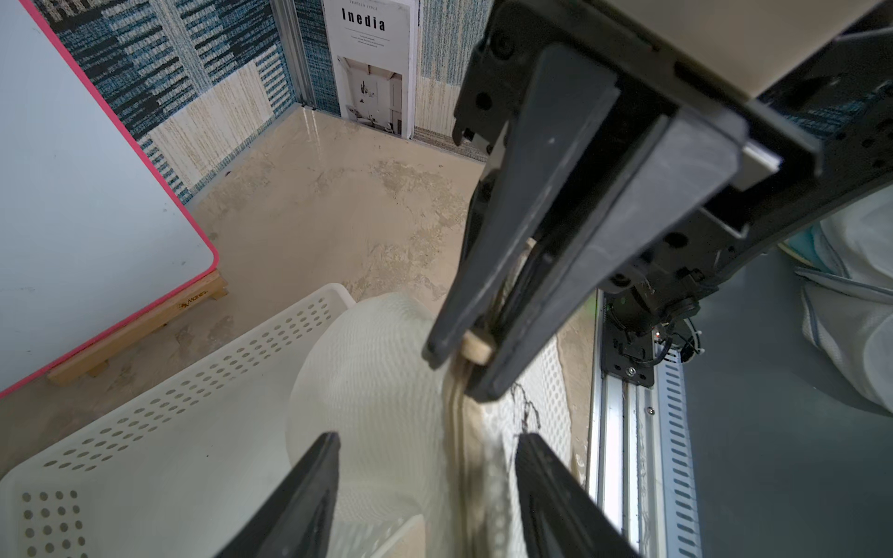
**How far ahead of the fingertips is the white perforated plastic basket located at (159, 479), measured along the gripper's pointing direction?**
Something like 5.7 inches.

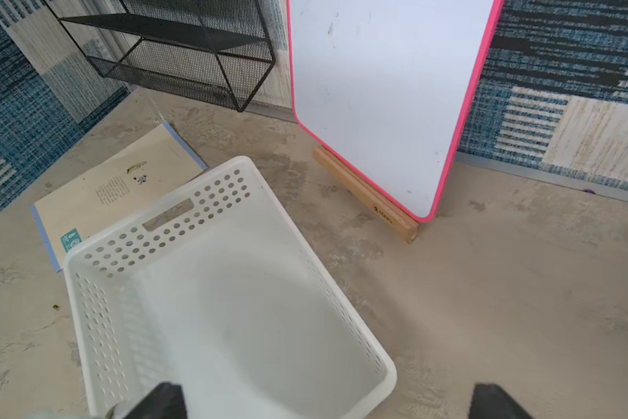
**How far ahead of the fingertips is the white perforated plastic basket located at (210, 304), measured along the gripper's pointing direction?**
Something like 11.9 inches.

